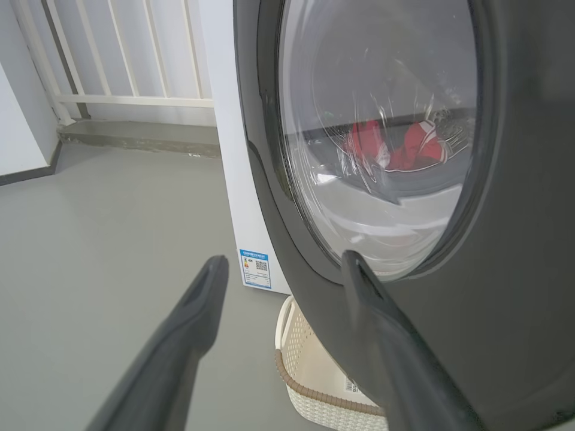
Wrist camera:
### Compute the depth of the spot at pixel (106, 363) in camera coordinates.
56cm.

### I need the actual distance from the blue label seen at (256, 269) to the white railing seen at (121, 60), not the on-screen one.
109cm.

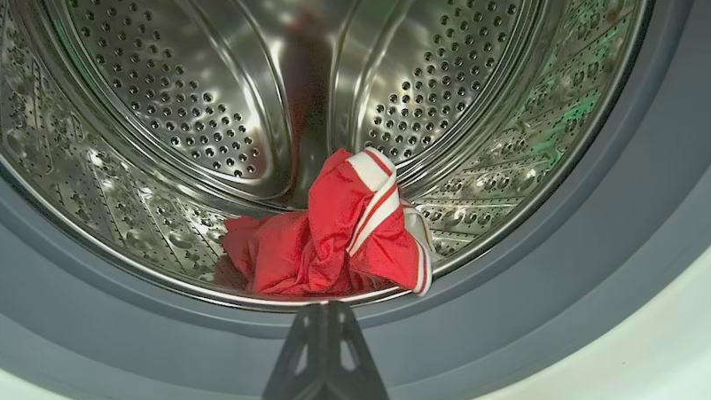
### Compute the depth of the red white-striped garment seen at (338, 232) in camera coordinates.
26cm.

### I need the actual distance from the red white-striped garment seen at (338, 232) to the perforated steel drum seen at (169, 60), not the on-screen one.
32cm.

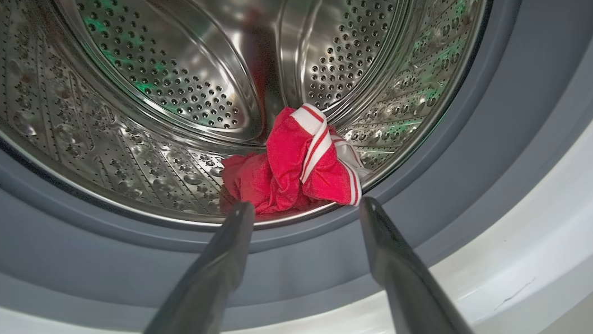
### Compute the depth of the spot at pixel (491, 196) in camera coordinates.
13cm.

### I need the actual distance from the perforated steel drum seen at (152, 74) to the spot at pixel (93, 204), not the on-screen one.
31cm.

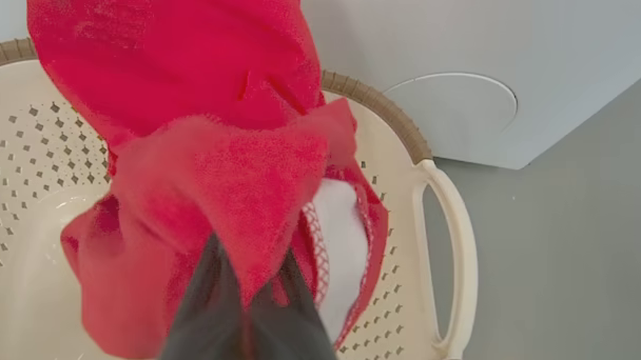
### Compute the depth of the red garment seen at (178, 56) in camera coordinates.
20cm.

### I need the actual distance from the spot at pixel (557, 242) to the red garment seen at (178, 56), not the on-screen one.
39cm.

